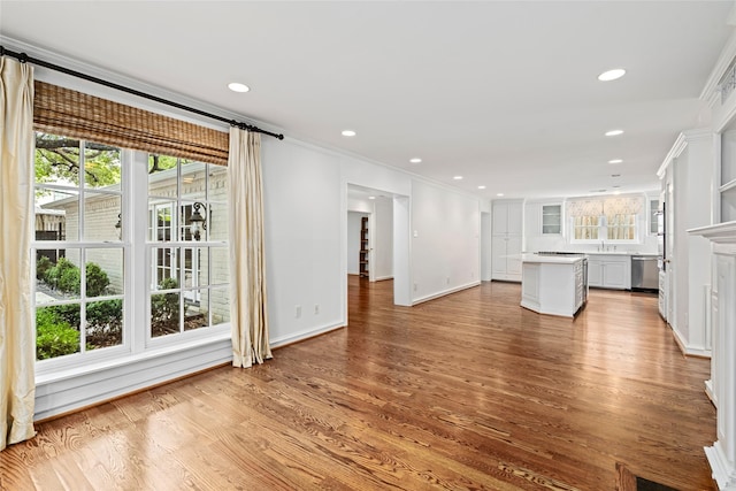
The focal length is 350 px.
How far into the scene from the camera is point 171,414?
2.56 m

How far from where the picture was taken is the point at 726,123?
8.28 feet

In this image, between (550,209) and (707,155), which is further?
(550,209)

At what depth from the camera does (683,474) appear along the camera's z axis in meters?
1.94

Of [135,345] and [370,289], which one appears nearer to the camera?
[135,345]

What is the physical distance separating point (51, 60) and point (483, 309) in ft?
20.6

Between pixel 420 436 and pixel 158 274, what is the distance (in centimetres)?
257

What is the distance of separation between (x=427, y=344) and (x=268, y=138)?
9.92 feet

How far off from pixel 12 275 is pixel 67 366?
0.83 meters

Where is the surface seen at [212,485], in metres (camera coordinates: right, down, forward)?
(-0.81, 1.25, 1.85)

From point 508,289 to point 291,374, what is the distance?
23.0 ft

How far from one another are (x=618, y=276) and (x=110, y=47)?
409 inches

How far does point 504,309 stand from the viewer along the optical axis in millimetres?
6348

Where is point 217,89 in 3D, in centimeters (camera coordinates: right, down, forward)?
(-124, -129, 294)

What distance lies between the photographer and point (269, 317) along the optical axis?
3.97m

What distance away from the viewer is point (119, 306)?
2.92m

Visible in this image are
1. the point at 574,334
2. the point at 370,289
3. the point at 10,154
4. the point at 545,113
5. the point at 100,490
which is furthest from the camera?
the point at 370,289

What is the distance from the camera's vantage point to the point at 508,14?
1904 millimetres

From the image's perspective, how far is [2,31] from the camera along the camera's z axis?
83.7 inches

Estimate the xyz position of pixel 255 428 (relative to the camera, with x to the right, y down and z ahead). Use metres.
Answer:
(-0.76, 1.23, 2.40)

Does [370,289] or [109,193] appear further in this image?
[370,289]

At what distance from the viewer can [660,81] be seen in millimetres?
2701

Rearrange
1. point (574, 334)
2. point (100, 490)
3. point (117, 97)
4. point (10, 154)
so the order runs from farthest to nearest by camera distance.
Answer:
point (574, 334) > point (117, 97) > point (10, 154) > point (100, 490)
